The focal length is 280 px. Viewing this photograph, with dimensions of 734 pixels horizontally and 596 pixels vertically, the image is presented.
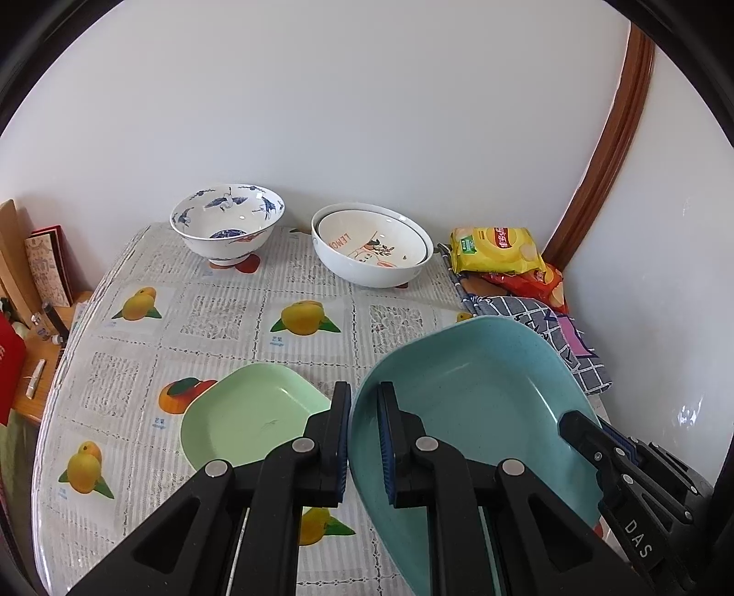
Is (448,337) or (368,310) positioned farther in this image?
(368,310)

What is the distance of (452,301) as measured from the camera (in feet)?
1.504

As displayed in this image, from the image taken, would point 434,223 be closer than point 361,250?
No

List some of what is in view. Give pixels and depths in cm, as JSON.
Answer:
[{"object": "large teal plate", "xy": [482, 380], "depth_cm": 15.0}, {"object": "smaller green plate", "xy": [248, 412], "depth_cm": 25.2}, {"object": "white bowl", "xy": [372, 249], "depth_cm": 48.4}, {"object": "blue-and-white footed bowl", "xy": [227, 224], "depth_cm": 42.9}, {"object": "fruit-print tablecloth", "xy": [221, 321], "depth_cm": 32.6}]

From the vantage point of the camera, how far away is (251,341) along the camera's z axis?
1.043 feet

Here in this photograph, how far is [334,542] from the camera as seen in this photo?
19.5cm

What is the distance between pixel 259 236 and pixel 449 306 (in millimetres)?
311

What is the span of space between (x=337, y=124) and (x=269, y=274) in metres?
0.277

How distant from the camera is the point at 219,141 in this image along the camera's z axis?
368 millimetres

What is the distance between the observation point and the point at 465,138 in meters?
0.423

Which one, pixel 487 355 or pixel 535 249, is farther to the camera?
pixel 535 249

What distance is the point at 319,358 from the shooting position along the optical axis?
327 millimetres

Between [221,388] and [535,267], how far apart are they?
20.30 inches

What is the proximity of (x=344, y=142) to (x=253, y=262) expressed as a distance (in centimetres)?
25.5

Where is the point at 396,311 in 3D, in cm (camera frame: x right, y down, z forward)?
(4.9, -1.1, 40.1)

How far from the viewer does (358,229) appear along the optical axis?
490 mm

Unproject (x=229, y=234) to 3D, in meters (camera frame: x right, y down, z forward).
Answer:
(-0.224, -0.142, 0.424)

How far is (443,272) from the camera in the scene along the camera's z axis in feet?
1.684
